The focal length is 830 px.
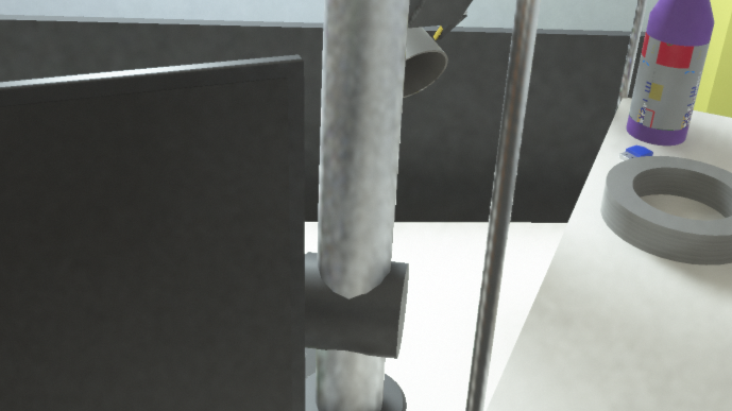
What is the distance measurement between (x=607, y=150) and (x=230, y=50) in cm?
60.9

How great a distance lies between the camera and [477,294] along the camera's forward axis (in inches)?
39.98

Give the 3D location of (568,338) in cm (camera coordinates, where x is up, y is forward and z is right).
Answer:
(-7.8, 48.5, 11.9)

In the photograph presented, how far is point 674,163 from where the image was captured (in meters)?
0.630

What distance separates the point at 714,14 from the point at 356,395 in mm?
2350

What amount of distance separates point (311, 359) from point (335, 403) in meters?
0.142

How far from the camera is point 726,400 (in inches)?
17.48

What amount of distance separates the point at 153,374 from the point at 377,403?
0.331 meters

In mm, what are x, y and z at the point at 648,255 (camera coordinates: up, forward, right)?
(-34, 563, 194)

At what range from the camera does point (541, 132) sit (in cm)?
122.0

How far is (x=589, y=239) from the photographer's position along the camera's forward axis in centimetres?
57.8

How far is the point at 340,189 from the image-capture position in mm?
667

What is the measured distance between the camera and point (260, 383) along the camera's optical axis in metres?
0.528

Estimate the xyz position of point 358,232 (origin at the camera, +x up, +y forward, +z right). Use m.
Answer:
(-0.022, 0.680, -0.006)

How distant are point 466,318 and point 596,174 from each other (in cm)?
35.9

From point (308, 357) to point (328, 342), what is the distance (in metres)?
0.196

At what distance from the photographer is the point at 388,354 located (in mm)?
720

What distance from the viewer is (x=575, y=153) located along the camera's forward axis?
1.241 meters
